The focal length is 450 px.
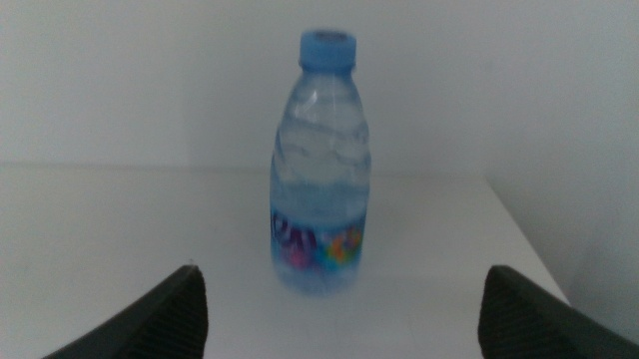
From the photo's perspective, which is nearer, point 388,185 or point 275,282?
point 275,282

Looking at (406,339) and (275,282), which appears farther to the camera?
(275,282)

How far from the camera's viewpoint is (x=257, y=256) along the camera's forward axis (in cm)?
34.8

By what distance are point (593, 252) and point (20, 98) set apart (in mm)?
609

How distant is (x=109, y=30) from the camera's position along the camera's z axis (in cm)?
38.1

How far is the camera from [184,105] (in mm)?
420

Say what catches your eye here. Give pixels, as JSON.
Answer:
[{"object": "bottle", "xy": [319, 170]}]

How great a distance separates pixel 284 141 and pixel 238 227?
13.6cm

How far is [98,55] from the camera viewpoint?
0.392m

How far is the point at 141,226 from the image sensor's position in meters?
0.371

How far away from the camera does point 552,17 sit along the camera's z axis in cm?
39.4

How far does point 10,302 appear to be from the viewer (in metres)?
0.293

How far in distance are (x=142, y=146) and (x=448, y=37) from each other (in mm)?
304

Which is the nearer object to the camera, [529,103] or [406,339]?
[406,339]

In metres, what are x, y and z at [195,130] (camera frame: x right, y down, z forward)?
(-0.119, -0.047, 0.434)

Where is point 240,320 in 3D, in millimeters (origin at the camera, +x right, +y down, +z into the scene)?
(-51, 92, 293)

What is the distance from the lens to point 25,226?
360 millimetres

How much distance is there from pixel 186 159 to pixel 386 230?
0.211 m
